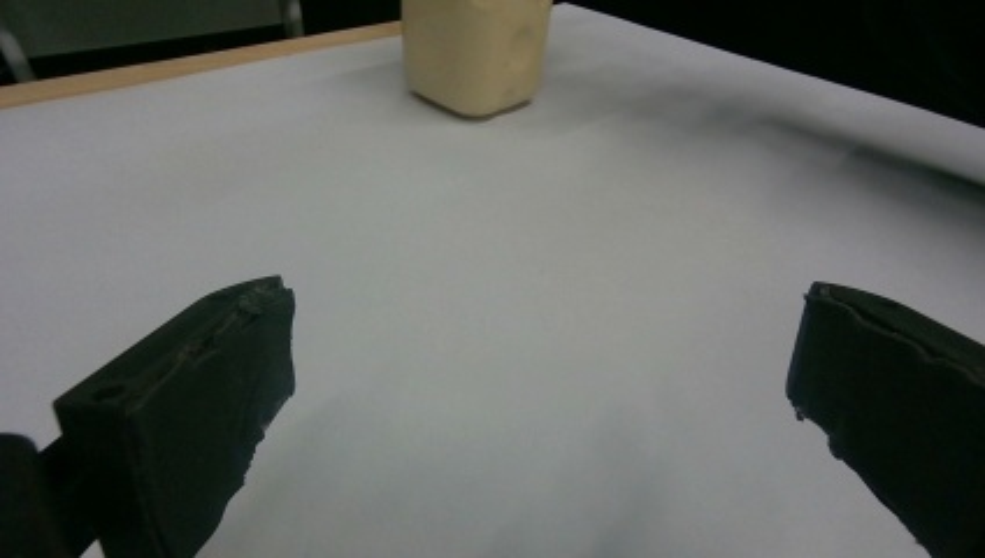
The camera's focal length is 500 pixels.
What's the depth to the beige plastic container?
12.7 in
